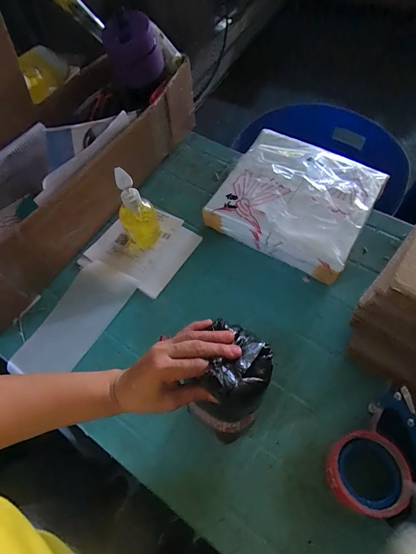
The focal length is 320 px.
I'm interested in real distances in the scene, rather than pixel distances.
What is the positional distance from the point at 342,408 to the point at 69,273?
1.646ft

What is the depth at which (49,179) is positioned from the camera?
0.47 metres

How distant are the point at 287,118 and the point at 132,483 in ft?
4.30

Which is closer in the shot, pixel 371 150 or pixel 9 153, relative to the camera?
pixel 9 153

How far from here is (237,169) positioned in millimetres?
608

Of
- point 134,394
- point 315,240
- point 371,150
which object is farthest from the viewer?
point 371,150

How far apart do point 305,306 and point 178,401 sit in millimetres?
298

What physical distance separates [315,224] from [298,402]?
28.4 cm

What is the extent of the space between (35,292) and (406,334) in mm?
587

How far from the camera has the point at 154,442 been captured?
0.46 m

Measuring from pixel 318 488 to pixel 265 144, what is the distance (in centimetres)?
57.3

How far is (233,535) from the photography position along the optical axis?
0.40 metres

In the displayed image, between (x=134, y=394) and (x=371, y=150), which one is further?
(x=371, y=150)

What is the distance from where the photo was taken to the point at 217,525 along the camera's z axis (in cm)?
40.4

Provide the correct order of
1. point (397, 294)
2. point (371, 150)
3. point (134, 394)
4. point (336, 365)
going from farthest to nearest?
point (371, 150) → point (336, 365) → point (397, 294) → point (134, 394)

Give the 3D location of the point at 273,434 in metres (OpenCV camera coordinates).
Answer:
(0.094, 0.227, 0.457)

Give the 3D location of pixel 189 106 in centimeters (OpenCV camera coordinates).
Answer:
(-4.0, -36.2, 67.9)

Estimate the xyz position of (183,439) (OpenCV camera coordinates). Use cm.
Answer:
(-3.5, 23.5, 46.3)

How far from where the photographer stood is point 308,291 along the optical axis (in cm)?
55.3

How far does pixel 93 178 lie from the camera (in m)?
0.53

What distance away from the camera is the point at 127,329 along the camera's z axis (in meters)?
0.54

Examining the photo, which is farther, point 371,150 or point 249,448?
point 371,150

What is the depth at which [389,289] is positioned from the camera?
1.428 ft
